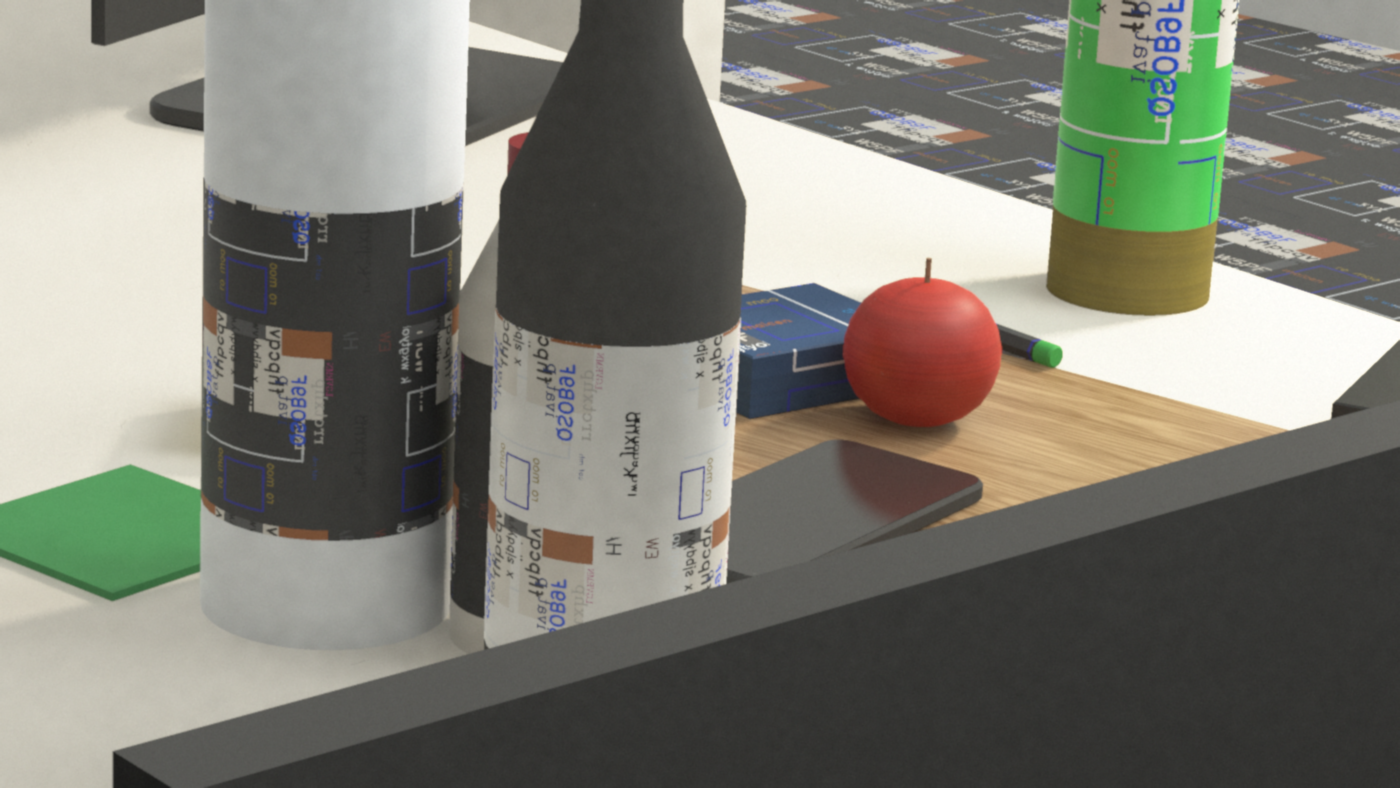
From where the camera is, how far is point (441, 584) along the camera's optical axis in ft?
4.232

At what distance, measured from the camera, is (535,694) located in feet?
2.064

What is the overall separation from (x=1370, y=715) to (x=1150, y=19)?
2.900ft

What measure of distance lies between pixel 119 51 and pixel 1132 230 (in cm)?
66.6

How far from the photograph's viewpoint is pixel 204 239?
1.254m

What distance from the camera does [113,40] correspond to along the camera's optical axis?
1.745m

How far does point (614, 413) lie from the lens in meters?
1.120

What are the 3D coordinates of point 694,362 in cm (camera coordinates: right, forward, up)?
(-0.2, 112.3, 1.0)

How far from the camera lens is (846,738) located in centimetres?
68.5

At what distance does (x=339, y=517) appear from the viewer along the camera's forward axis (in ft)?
4.107

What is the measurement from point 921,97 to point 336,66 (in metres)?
3.798

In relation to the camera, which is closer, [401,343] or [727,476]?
[727,476]

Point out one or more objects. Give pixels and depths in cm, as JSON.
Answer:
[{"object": "phone", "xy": [836, 504], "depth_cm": 140.5}]

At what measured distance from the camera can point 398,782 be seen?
61.4 centimetres

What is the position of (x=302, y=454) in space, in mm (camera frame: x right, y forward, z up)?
(-133, 1244, -20)

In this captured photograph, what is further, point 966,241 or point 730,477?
point 966,241

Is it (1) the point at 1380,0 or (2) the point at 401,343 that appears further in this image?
(1) the point at 1380,0

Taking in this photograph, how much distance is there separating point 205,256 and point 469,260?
0.471 metres
